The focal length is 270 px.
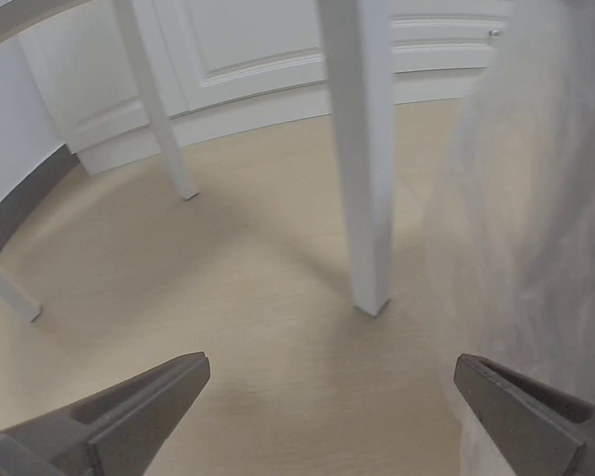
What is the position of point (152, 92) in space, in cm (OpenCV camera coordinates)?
(-21.5, -20.7, 34.3)

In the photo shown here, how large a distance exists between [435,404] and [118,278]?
393mm

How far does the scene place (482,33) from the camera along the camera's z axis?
1.485ft

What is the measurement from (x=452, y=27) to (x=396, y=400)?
0.721m

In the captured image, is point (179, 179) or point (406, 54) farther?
point (406, 54)

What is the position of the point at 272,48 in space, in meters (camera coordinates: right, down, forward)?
(-0.064, -0.408, 0.511)

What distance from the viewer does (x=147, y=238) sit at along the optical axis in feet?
1.313

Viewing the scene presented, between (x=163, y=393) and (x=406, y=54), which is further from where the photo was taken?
(x=406, y=54)

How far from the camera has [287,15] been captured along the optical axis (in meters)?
0.461

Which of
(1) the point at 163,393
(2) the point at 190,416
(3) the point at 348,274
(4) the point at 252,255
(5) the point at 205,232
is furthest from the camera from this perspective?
(5) the point at 205,232

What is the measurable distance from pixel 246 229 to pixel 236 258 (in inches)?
2.12

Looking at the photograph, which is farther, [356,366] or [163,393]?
[356,366]

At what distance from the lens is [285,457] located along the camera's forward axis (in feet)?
0.532

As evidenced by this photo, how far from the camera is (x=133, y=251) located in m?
0.384

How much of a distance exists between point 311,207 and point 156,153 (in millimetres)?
540

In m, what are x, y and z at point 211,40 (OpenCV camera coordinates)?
(-0.196, -0.420, 0.492)

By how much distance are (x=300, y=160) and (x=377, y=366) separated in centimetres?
37.5

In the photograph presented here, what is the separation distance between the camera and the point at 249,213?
1.272 ft

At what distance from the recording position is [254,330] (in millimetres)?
245

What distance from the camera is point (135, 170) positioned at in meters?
0.633

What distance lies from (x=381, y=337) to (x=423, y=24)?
0.643m

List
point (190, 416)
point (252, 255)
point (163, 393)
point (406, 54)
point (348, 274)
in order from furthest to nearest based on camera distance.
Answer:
1. point (406, 54)
2. point (252, 255)
3. point (348, 274)
4. point (190, 416)
5. point (163, 393)

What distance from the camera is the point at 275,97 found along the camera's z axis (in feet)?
1.965
